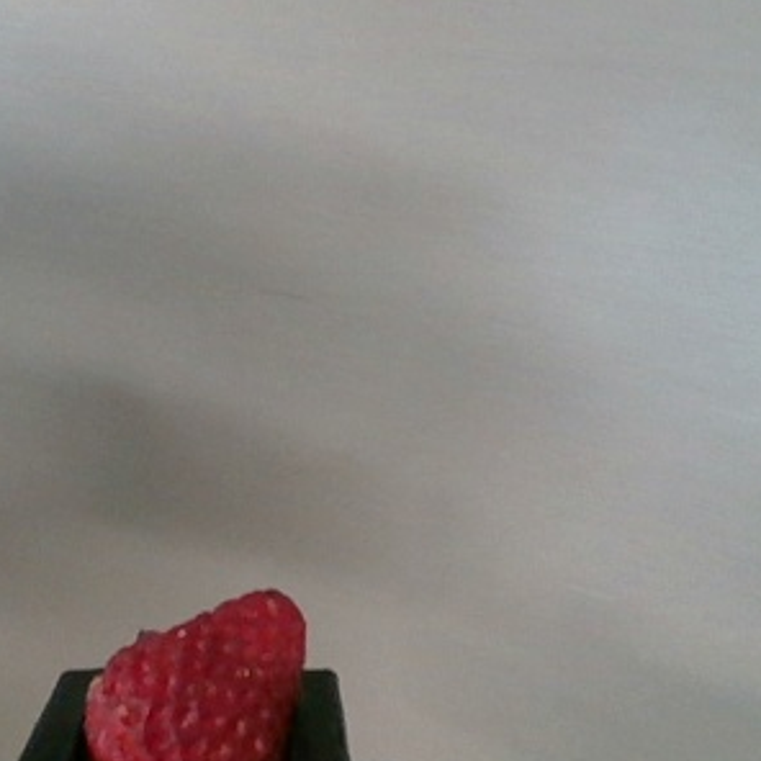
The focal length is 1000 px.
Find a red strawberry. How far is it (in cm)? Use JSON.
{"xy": [191, 705], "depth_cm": 13.7}
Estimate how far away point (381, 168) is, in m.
0.23
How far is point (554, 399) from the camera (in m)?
0.23
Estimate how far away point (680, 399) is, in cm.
22.9
